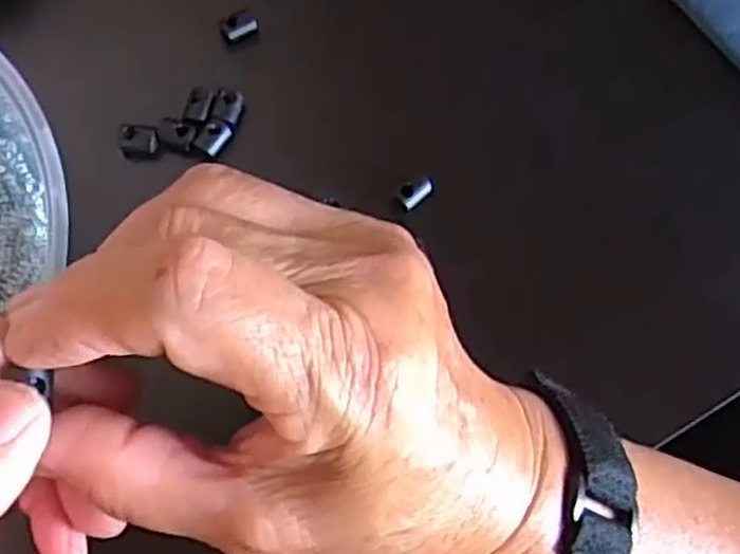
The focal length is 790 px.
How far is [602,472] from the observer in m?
0.22

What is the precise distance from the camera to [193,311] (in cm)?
13.4

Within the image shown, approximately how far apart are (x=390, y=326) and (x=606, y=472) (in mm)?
101

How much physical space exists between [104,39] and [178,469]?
229mm

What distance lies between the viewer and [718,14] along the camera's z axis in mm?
324

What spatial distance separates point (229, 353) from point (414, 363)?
0.125ft

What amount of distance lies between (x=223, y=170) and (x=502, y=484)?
0.332 ft

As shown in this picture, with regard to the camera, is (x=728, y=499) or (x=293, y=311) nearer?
(x=293, y=311)

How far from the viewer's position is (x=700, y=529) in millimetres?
235

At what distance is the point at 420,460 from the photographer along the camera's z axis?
0.16m

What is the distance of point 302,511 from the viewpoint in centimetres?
16.7

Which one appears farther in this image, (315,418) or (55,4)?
(55,4)

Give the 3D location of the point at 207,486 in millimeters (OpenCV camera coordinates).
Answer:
(-35, 45, 169)

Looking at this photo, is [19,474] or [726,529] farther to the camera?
[726,529]

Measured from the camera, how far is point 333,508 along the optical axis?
0.541 ft

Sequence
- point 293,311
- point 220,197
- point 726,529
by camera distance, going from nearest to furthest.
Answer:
point 293,311 → point 220,197 → point 726,529

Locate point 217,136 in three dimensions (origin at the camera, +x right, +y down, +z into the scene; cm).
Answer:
(-6.1, -5.6, 31.3)

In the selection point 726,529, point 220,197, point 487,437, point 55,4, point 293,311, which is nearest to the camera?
point 293,311

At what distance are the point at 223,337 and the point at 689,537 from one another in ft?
0.55

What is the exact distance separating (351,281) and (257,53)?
0.22m

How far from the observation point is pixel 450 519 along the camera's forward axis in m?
0.18

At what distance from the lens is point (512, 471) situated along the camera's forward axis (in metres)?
0.20

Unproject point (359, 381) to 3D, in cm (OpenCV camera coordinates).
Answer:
(-0.2, 1.9, 14.7)
